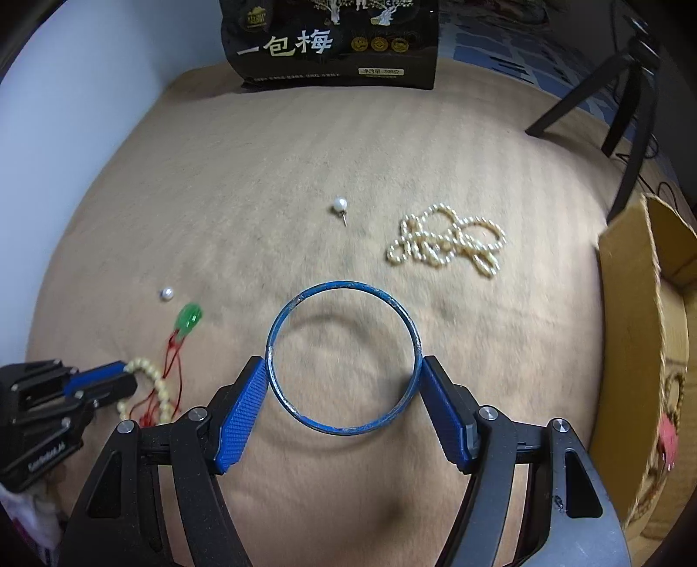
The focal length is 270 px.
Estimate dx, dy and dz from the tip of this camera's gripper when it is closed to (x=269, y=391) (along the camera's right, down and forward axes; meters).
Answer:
(-0.040, 0.017, 0.002)

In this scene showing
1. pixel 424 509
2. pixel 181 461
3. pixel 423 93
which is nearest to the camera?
pixel 181 461

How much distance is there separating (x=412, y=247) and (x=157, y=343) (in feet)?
0.585

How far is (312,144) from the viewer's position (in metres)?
0.195

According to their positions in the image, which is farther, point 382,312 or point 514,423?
point 382,312

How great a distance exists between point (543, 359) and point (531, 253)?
66 mm

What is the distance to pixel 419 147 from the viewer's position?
0.591 feet

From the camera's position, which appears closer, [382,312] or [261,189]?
[382,312]

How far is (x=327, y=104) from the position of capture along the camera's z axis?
217mm

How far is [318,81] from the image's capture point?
233mm

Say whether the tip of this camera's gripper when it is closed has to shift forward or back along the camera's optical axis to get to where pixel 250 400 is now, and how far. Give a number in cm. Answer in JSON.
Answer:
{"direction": "back", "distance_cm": 3.6}

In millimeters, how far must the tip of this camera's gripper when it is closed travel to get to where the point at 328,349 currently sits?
12

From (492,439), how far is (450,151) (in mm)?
194

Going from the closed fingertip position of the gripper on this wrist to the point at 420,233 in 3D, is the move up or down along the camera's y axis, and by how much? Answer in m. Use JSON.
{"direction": "up", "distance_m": 0.069}

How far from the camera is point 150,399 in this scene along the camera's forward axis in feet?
0.446

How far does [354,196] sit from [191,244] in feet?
0.407

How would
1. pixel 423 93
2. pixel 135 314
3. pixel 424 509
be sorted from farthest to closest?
pixel 423 93, pixel 135 314, pixel 424 509

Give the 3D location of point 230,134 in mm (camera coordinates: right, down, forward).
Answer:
(-114, -156, 221)

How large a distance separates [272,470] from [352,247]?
0.133 meters

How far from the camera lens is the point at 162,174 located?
0.219 metres

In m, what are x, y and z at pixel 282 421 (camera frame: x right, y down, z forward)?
(-0.032, 0.068, 0.125)

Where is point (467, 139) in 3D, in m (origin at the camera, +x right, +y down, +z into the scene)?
(0.103, -0.125, 0.180)

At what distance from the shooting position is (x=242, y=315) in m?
0.149

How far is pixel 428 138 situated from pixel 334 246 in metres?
0.124

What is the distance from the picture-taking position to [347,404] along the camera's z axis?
0.124 m

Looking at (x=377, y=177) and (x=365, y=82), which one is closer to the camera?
(x=377, y=177)

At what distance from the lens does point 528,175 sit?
16.1cm
